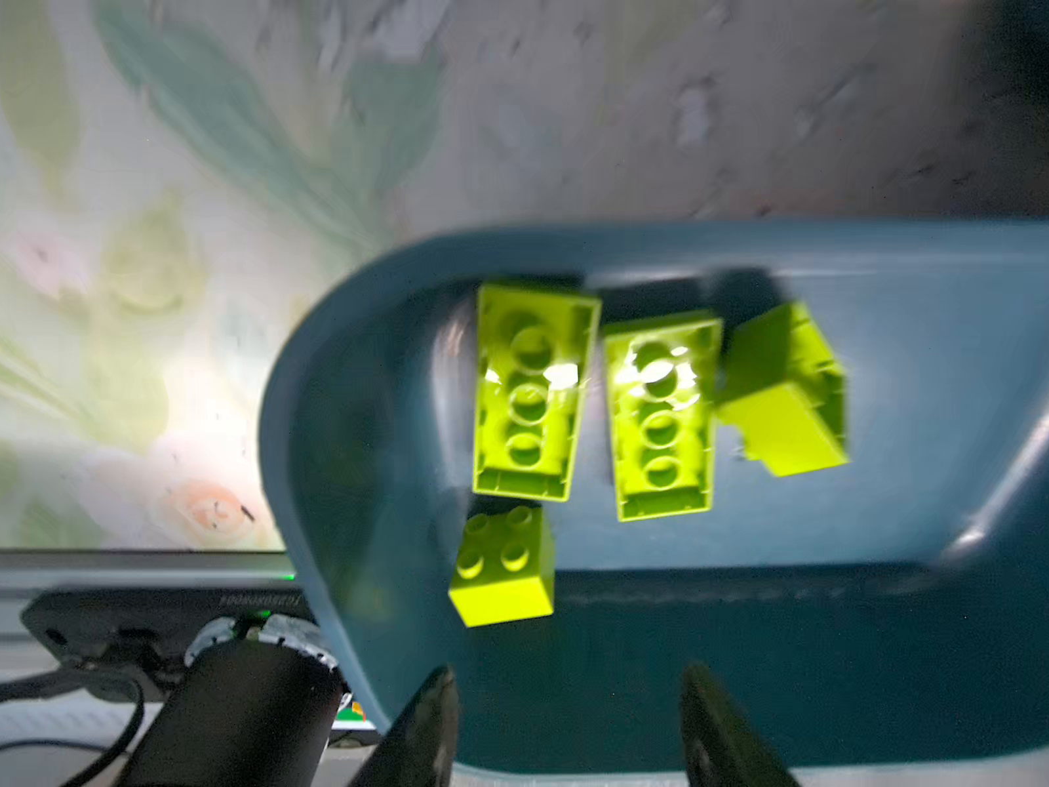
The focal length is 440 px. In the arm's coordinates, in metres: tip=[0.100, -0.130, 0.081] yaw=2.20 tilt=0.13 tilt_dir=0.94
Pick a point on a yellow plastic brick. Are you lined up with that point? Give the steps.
Yellow plastic brick: at (506, 561)
Going straight down, the gripper lands at: (555, 490)
Offset right in the image ≈ -0.017 m
Offset up in the image ≈ -0.018 m
Image right, in the arm's axes = (cos(yaw), sin(yaw)) = (cos(2.20), sin(2.20)) = (-0.589, 0.808)
Image up, in the arm's axes = (-sin(yaw), cos(yaw)) = (-0.808, -0.589)
Move = offset right · image right + offset up · image up = -0.017 · (-0.589, 0.808) + (-0.018) · (-0.808, -0.589) = (0.025, -0.003) m
New position = tip + move = (0.100, -0.130) + (0.025, -0.003) = (0.125, -0.133) m
Length of the move = √(0.025² + (-0.003)²) = 0.025 m
Lined up (within 0.02 m)? 0.025 ≥ 0.02, so no
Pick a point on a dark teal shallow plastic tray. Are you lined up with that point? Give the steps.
Dark teal shallow plastic tray: at (956, 597)
Going straight down, the gripper lands at: (555, 490)
Offset right in the image ≈ 0.163 m
Offset up in the image ≈ -0.058 m
Image right, in the arm's axes = (cos(yaw), sin(yaw)) = (cos(2.20), sin(2.20)) = (-0.589, 0.808)
Image up, in the arm's axes = (-sin(yaw), cos(yaw)) = (-0.808, -0.589)
Move = offset right · image right + offset up · image up = 0.163 · (-0.589, 0.808) + (-0.058) · (-0.808, -0.589) = (-0.049, 0.166) m
New position = tip + move = (0.100, -0.130) + (-0.049, 0.166) = (0.051, 0.036) m
Length of the move = √((-0.049)² + 0.166²) = 0.173 m
Lined up (within 0.02 m)? 0.173 ≥ 0.02, so no
